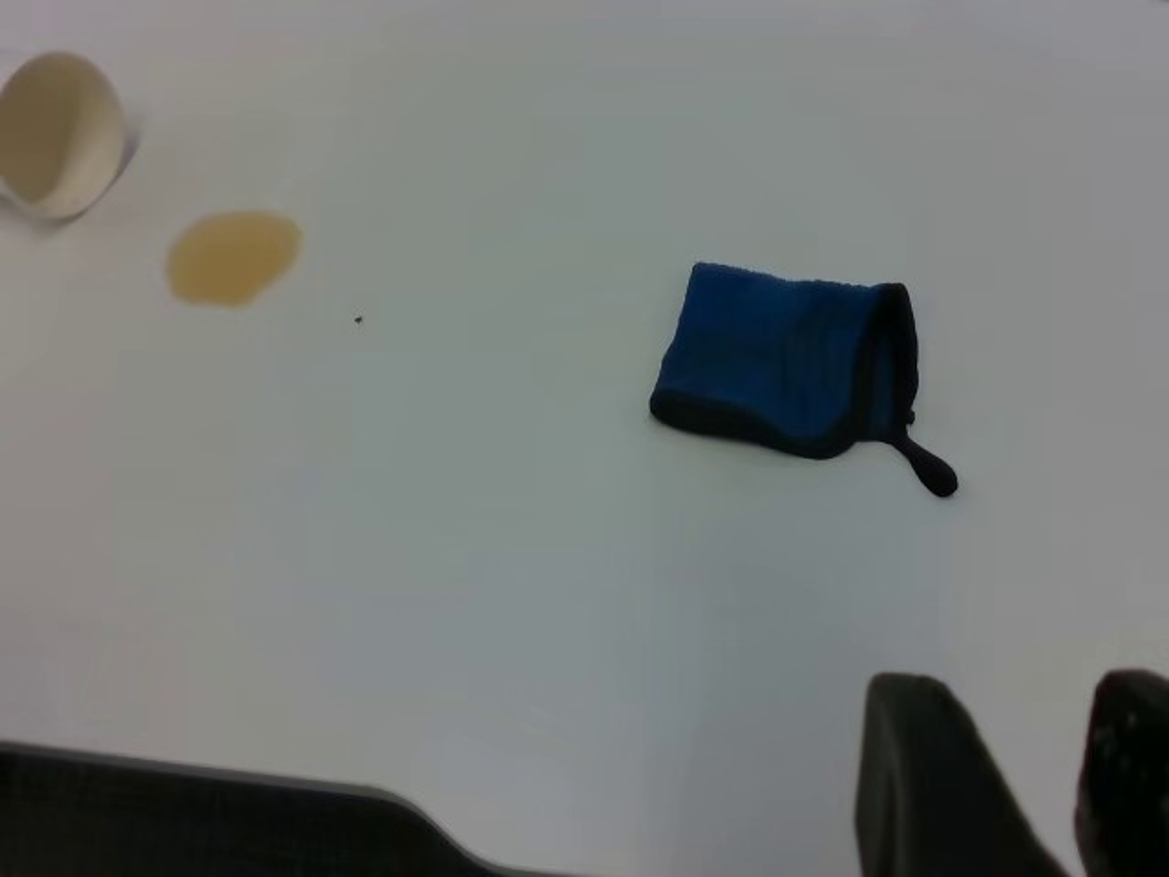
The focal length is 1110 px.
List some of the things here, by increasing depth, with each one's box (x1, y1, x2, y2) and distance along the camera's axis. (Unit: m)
blue cloth: [650, 263, 957, 495]; 0.571 m
brown liquid spill: [166, 210, 301, 307]; 0.622 m
white cup: [0, 51, 128, 219]; 0.647 m

